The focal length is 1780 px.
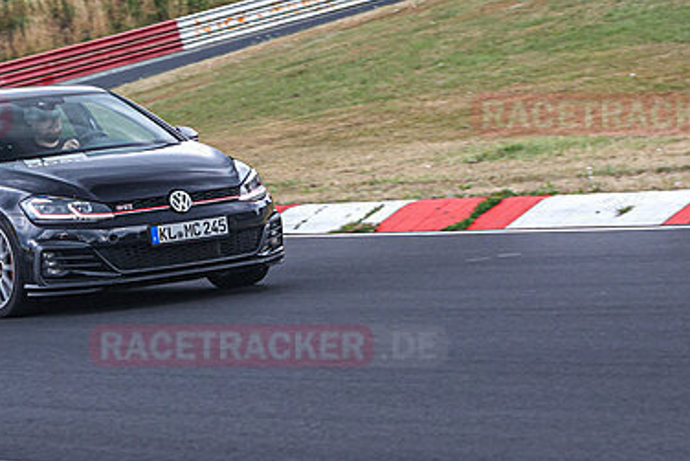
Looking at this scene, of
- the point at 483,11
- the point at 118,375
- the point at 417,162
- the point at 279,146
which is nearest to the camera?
the point at 118,375

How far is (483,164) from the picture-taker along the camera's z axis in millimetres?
18656

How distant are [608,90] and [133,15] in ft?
90.4

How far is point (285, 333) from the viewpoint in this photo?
389 inches

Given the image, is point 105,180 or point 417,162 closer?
point 105,180

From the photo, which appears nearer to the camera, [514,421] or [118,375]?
[514,421]

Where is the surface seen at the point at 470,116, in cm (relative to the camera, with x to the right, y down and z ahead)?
(166, -151, 2359)

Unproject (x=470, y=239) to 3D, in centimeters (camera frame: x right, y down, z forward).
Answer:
(97, 7, 1385)

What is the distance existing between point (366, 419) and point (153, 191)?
4500mm

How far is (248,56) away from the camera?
3746 centimetres

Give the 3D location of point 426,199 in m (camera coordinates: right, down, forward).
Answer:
(0.74, -0.28, 16.17)

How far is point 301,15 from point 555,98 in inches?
951

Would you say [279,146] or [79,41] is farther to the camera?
[79,41]

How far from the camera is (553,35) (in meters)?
29.6

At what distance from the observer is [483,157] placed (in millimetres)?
19328

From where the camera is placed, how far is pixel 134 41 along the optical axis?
147 ft

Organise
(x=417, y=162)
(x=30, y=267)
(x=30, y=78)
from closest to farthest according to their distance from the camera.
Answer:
(x=30, y=267)
(x=417, y=162)
(x=30, y=78)

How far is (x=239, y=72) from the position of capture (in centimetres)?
3410

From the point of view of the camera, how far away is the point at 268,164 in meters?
21.9

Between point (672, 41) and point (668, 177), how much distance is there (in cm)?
1137

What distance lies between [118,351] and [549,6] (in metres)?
24.2

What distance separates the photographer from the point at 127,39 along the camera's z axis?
4472 centimetres

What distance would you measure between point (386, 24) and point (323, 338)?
2706 cm
